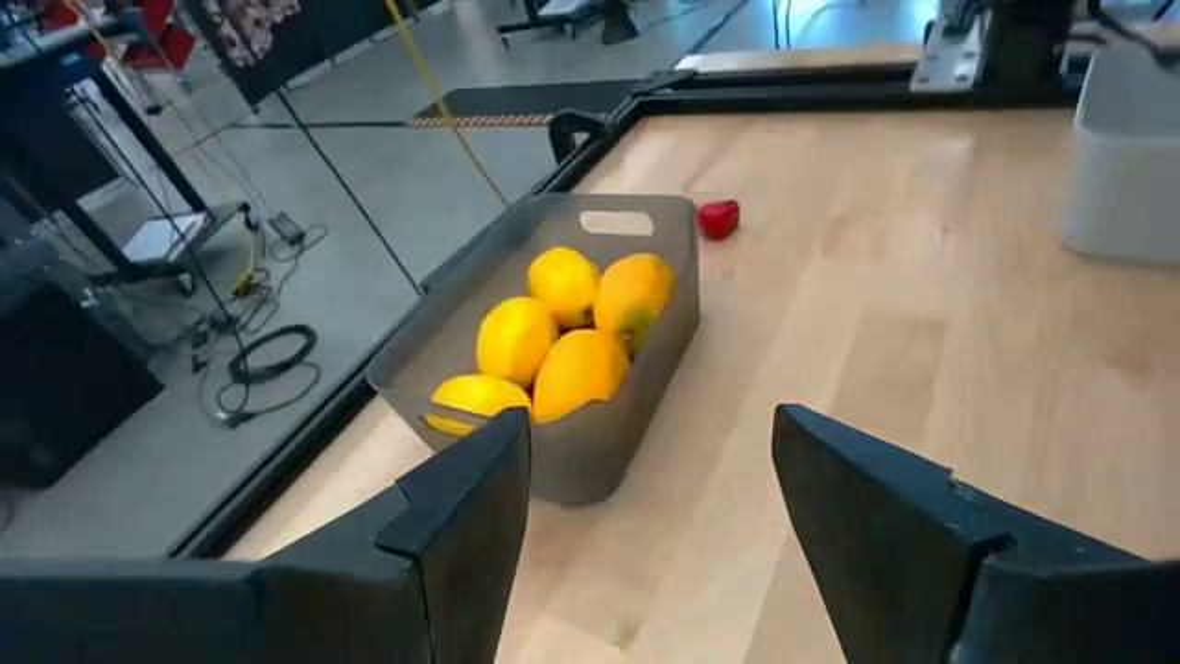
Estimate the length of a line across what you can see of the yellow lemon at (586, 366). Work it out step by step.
True size ≈ 5.3 cm
Endpoints: (535, 387), (624, 351)
Apparent size = √((624 - 535)² + (387 - 351)²) = 96 px
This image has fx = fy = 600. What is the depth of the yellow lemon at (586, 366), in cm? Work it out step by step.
Depth = focal length × true size / apparent size = 600 × 5.3 / 96 = 33.1 cm
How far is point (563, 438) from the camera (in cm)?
27.8
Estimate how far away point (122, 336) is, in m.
2.053
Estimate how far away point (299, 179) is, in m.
3.389
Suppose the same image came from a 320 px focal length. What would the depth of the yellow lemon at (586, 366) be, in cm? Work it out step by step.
Depth = focal length × true size / apparent size = 320 × 5.3 / 96 = 17.7 cm
